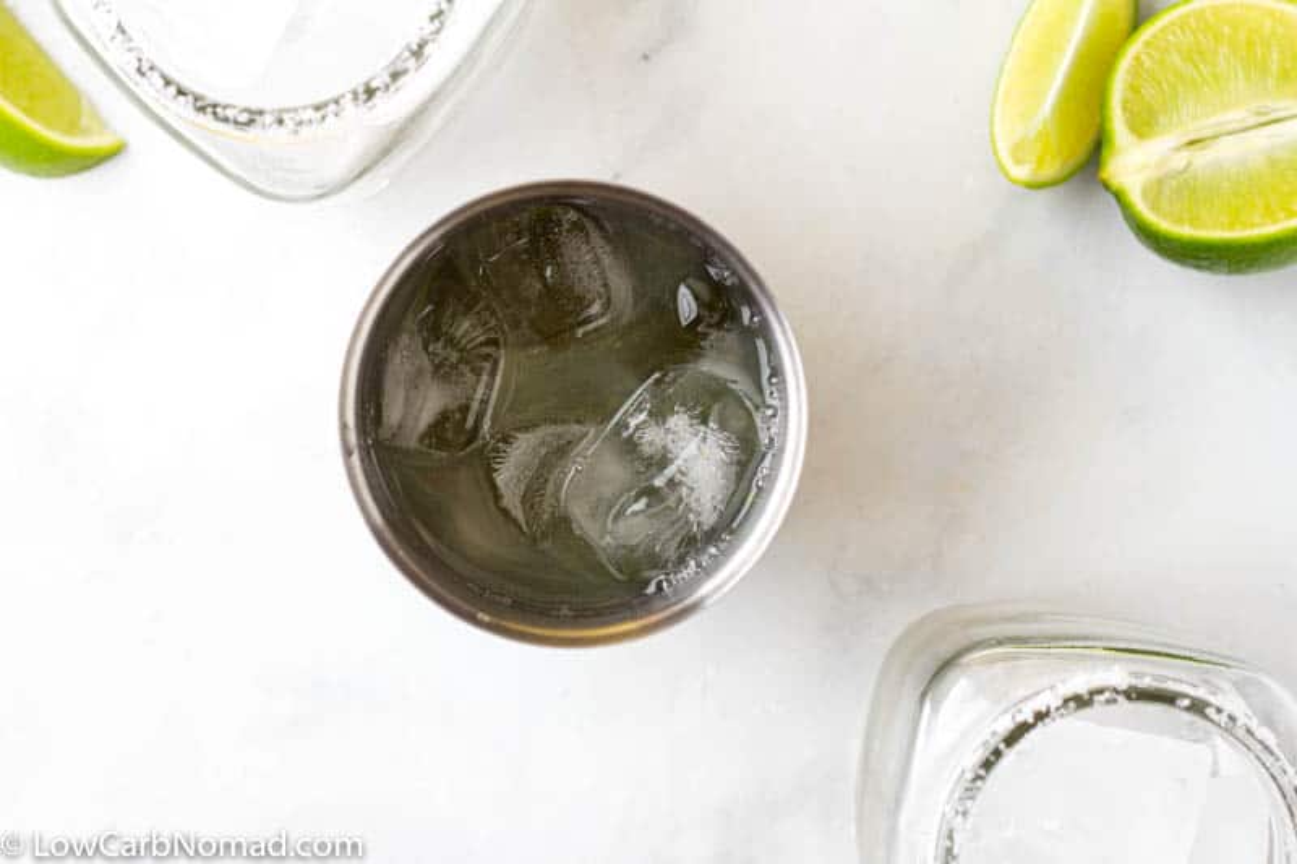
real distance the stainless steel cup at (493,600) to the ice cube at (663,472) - 41 mm
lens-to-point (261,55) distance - 418 mm
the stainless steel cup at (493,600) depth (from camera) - 401 mm
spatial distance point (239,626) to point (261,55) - 116 mm
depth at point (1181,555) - 437 mm
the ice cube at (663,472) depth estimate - 407 mm
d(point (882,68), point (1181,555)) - 117 mm
